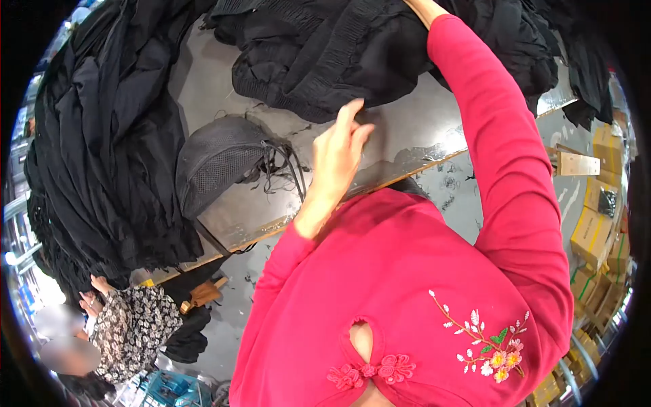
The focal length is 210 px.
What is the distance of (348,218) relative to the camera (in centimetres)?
34.4

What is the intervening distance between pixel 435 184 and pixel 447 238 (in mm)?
1057

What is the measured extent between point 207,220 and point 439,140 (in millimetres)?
549

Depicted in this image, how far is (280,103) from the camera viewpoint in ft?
1.10

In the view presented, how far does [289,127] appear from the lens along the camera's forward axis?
377 mm

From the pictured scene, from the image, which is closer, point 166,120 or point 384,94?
point 384,94

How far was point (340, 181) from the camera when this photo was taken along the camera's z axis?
0.26 meters

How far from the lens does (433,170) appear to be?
3.553 ft

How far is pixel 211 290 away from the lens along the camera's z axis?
1202 millimetres

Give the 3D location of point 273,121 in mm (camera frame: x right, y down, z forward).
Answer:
(-100, -171, 377)

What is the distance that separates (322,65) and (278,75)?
0.09m

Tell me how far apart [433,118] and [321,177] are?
11.07 inches

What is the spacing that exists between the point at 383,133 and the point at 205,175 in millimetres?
343

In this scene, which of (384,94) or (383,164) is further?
(383,164)

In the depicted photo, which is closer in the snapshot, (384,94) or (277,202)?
(384,94)

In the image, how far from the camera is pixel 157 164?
336 mm

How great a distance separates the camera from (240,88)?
318 millimetres

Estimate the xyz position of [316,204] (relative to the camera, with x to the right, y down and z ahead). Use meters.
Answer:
(-0.010, -0.006, 0.271)

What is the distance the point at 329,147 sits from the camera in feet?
0.77

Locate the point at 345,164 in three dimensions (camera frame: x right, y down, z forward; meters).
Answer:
(0.026, -0.054, 0.249)

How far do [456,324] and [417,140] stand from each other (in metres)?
0.34
